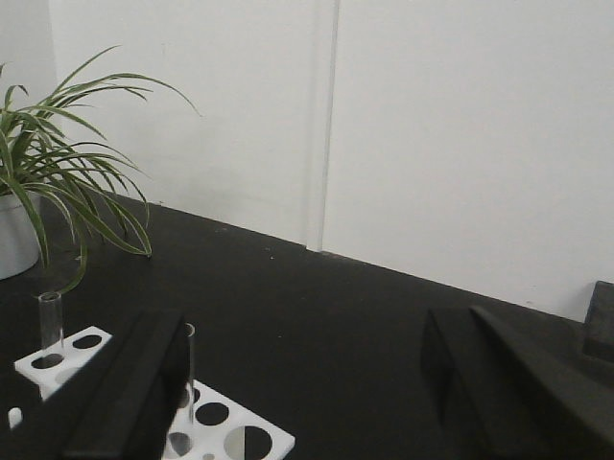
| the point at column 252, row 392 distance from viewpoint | 48.7 cm |
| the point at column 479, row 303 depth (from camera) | 70.5 cm |
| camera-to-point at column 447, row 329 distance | 10.8 cm |
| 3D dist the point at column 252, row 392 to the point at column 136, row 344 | 41.8 cm |
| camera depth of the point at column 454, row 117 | 67.7 cm |
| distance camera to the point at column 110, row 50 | 100.8 cm |
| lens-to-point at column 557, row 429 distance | 7.2 cm |
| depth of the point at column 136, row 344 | 9.8 cm |
